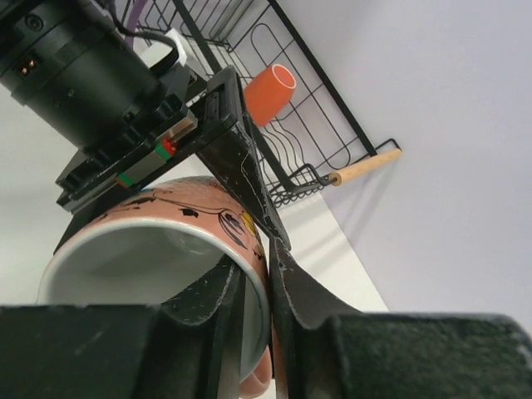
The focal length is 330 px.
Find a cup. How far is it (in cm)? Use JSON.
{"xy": [161, 238], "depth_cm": 18.2}
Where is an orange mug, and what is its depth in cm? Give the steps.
Position in the image: (268, 93)
Edges: (255, 77), (281, 108)
Size in pixels = sqrt((281 - 255)**2 + (108 - 77)**2) = 40 px
Physical size ~ 7.5 cm
Depth = focal length * physical size / size in pixels = 330 * 7.5 / 40 = 61.9 cm
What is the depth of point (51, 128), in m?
0.40
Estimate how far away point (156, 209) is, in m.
0.12
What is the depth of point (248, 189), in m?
0.16
